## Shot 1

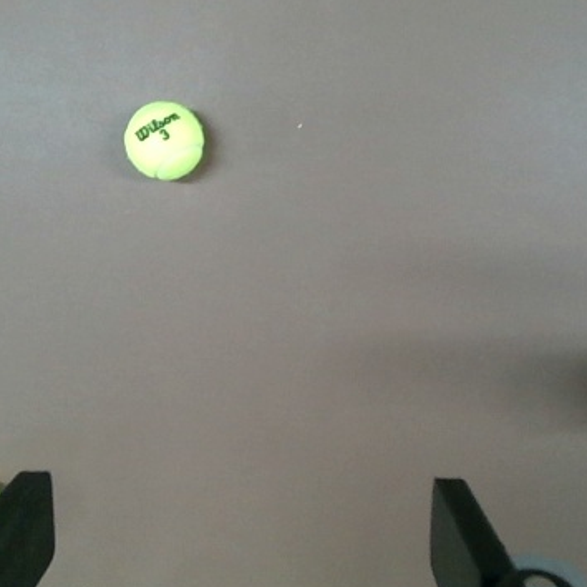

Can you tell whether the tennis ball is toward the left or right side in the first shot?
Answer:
Left
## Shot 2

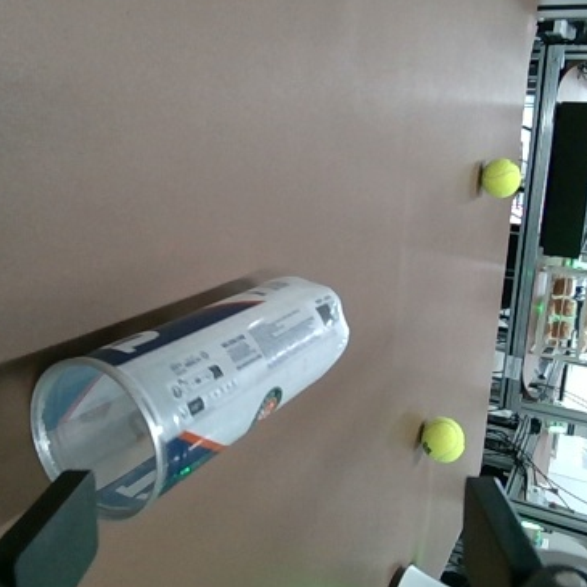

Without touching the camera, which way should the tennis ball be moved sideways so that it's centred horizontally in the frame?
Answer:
Left
